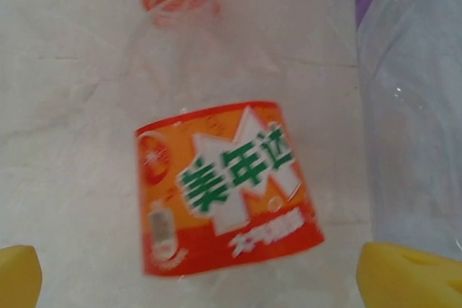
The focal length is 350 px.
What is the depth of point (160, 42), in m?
0.16
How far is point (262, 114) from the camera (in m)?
0.10
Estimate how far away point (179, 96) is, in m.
0.16
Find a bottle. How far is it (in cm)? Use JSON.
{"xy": [226, 202], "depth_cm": 8.9}
